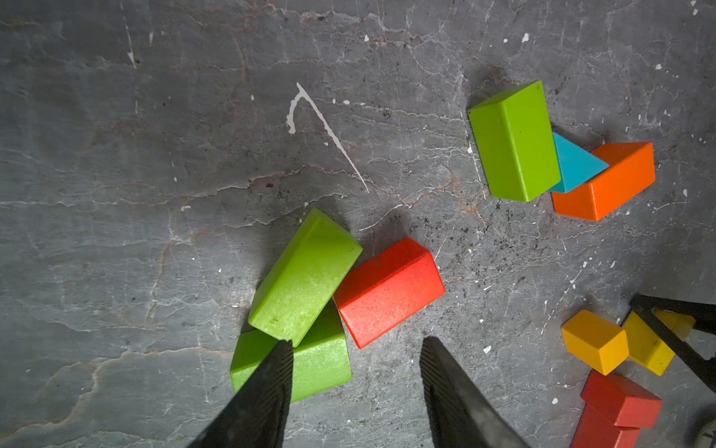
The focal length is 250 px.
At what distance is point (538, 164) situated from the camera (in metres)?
0.149

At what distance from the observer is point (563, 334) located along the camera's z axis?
0.740 ft

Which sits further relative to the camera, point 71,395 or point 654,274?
point 654,274

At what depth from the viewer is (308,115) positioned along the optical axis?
141mm

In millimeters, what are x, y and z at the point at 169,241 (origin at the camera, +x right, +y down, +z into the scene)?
(-100, 12, 134)

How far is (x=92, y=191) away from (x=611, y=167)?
0.304m

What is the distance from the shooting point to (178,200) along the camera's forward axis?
132 millimetres

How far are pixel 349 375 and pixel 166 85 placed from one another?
17.0cm

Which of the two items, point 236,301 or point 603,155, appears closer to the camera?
point 236,301

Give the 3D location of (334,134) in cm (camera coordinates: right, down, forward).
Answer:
(-1.3, -4.5, 14.6)

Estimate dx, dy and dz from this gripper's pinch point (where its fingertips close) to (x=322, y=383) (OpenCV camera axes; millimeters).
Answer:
(-20, 36, 43)

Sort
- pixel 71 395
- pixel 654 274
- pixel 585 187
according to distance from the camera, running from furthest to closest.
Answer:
pixel 654 274 → pixel 585 187 → pixel 71 395

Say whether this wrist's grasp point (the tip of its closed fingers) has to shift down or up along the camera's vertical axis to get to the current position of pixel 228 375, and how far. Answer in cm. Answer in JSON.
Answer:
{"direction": "down", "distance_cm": 4.1}

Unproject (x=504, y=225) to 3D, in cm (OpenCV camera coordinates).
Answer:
(11.1, 0.6, 18.9)

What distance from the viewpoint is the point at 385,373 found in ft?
0.606

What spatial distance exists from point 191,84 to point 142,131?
0.032 metres

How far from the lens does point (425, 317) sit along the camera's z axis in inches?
7.28

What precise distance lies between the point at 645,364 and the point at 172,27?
41.3 cm

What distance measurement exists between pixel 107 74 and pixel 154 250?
0.265ft

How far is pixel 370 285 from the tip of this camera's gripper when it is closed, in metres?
0.047

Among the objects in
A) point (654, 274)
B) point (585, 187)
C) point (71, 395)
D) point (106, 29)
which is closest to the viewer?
point (106, 29)

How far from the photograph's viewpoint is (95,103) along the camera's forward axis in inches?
4.57

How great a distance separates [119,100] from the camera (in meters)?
0.118

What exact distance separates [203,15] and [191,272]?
0.123 metres

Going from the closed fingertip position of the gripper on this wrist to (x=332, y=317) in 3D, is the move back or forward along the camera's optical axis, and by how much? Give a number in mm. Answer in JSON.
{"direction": "forward", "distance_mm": 55}

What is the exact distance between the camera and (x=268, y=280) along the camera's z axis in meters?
0.135

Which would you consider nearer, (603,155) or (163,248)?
(163,248)
